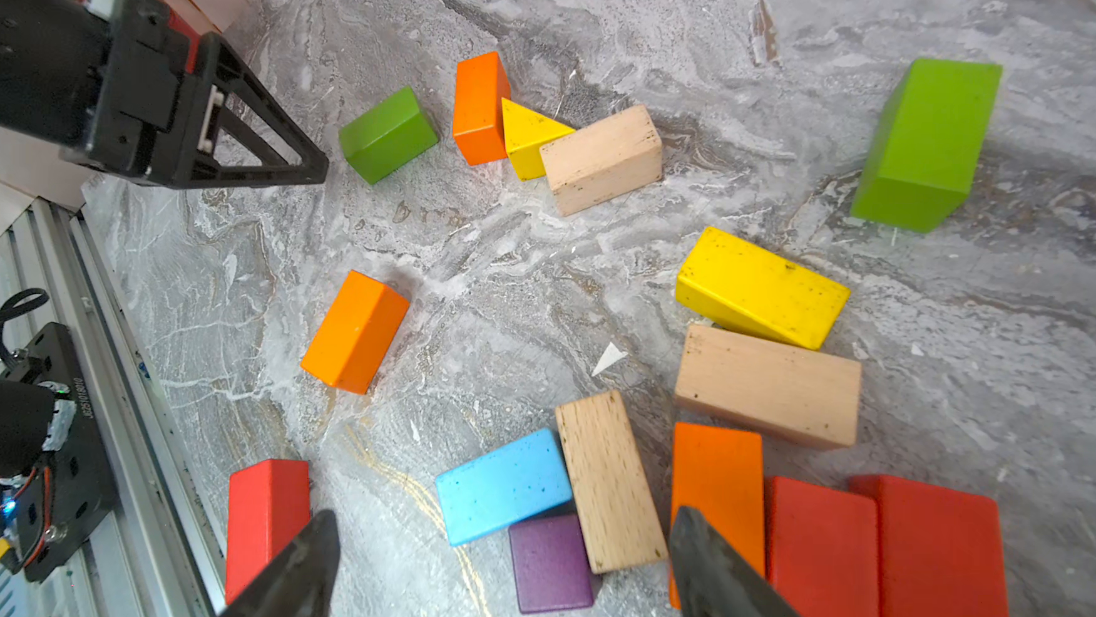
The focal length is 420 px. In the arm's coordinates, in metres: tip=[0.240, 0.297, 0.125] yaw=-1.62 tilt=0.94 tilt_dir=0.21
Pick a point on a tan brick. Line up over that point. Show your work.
Tan brick: pixel (611, 484)
Going straight down, the gripper lands at: (577, 520)
Error right in the image ≈ 0.014 m
Error up in the image ≈ 0.013 m
Image right, in the arm's axes = (cos(yaw), sin(yaw)) = (cos(-1.62), sin(-1.62)) = (-0.049, -0.999)
Image up, in the arm's axes = (-sin(yaw), cos(yaw)) = (0.999, -0.049)
Move = error right × image right + error up × image up = 0.014 × (-0.049, -0.999) + 0.013 × (0.999, -0.049) = (0.012, -0.015) m
Goal = tip + move = (0.240, 0.297) + (0.012, -0.015) = (0.252, 0.282) m
Distance to move = √(0.012² + (-0.015)²) = 0.019 m
Already lined up (within 0.02 m)? 0.019 < 0.02, so yes
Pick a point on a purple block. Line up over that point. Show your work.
Purple block: pixel (550, 564)
Going straight down, the gripper lands at: (577, 520)
Error right in the image ≈ -0.011 m
Error up in the image ≈ -0.015 m
Image right, in the arm's axes = (cos(yaw), sin(yaw)) = (cos(-1.62), sin(-1.62)) = (-0.049, -0.999)
Image up, in the arm's axes = (-sin(yaw), cos(yaw)) = (0.999, -0.049)
Move = error right × image right + error up × image up = -0.011 × (-0.049, -0.999) + (-0.015) × (0.999, -0.049) = (-0.014, 0.012) m
Goal = tip + move = (0.240, 0.297) + (-0.014, 0.012) = (0.226, 0.309) m
Distance to move = √((-0.014)² + 0.012²) = 0.018 m
Already lined up (within 0.02 m)? 0.018 < 0.02, so yes
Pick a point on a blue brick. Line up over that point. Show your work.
Blue brick: pixel (503, 485)
Going straight down, the gripper lands at: (577, 520)
Error right in the image ≈ -0.031 m
Error up in the image ≈ 0.013 m
Image right, in the arm's axes = (cos(yaw), sin(yaw)) = (cos(-1.62), sin(-1.62)) = (-0.049, -0.999)
Image up, in the arm's axes = (-sin(yaw), cos(yaw)) = (0.999, -0.049)
Move = error right × image right + error up × image up = -0.031 × (-0.049, -0.999) + 0.013 × (0.999, -0.049) = (0.015, 0.030) m
Goal = tip + move = (0.240, 0.297) + (0.015, 0.030) = (0.255, 0.327) m
Distance to move = √(0.015² + 0.030²) = 0.034 m
Already lined up (within 0.02 m)? 0.034 ≥ 0.02, so no
